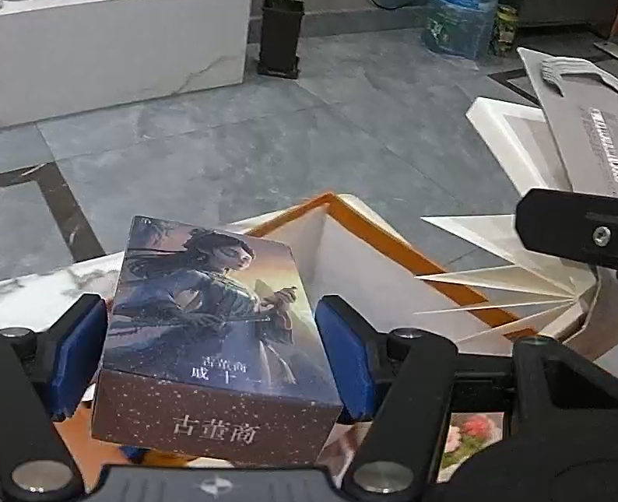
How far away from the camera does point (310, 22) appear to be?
200.0cm

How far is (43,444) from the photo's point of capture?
0.067m

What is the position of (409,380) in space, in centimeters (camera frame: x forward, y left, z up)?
(9.2, -1.6, -2.1)

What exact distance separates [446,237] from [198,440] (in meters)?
1.168

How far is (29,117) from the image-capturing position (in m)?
1.294

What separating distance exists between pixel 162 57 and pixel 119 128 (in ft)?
0.764

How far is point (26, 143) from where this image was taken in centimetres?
124.2

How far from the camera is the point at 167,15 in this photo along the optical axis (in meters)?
1.363

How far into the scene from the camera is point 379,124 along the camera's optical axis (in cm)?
158.0

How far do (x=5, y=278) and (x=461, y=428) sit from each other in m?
0.887

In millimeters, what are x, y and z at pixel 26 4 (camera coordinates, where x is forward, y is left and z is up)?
(1158, 653, 572)

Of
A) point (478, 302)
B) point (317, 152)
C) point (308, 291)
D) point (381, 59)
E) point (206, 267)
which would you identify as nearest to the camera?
point (206, 267)

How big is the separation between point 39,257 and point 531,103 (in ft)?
5.474

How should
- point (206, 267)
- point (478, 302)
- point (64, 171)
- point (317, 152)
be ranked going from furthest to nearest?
point (317, 152) > point (64, 171) > point (478, 302) > point (206, 267)

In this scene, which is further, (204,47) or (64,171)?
(204,47)

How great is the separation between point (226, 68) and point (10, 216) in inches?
30.93

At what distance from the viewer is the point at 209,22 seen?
145.2cm

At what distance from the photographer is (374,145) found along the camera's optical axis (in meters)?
1.494

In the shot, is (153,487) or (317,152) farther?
(317,152)

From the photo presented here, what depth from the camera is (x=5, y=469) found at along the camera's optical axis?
6.1 cm

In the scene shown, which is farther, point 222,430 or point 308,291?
point 308,291

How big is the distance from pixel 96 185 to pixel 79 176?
0.053m

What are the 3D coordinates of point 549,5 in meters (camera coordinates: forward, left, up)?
(2.300, -1.126, 1.046)
